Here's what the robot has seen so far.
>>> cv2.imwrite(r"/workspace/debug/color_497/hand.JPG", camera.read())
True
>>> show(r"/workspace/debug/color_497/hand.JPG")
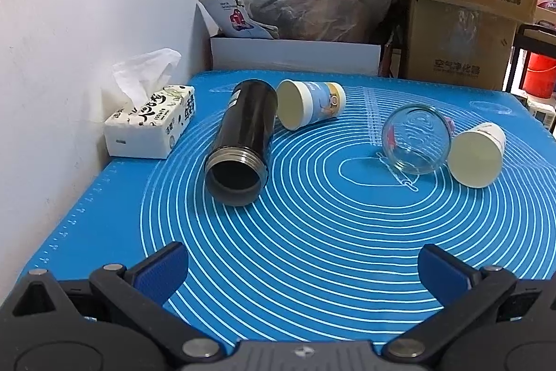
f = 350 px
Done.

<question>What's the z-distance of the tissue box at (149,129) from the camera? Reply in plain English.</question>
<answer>The tissue box at (149,129) lies at roughly 15.4 inches from the camera.</answer>
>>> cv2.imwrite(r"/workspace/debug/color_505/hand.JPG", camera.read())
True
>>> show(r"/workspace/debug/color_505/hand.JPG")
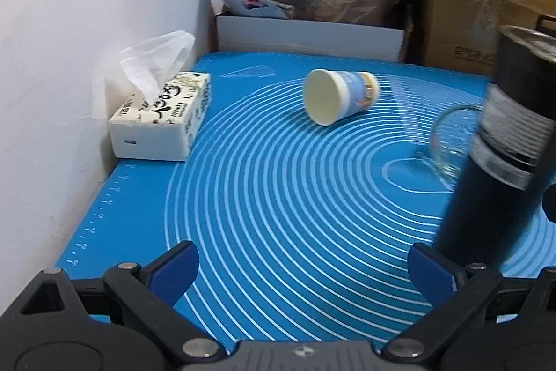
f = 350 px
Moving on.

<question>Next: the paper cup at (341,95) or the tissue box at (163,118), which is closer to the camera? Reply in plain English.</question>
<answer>Comparing the paper cup at (341,95) and the tissue box at (163,118), the smaller distance from the camera belongs to the tissue box.</answer>
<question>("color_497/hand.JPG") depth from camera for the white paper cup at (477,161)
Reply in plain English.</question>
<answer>Measured from the camera, the white paper cup at (477,161) is 14.4 inches away.</answer>
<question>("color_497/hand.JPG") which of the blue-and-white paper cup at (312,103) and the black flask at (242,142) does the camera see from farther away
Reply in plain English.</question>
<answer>For the blue-and-white paper cup at (312,103) versus the black flask at (242,142), the deeper object is the blue-and-white paper cup.</answer>
